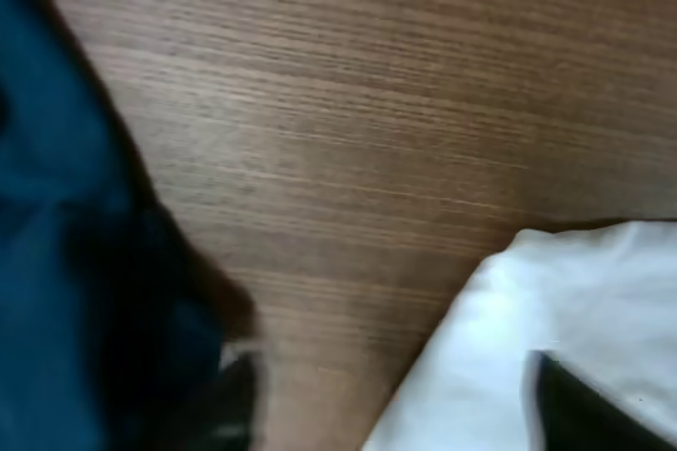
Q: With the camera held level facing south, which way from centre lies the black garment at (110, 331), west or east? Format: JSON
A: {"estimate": "east"}
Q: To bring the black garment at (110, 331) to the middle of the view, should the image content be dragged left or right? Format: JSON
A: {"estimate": "right"}
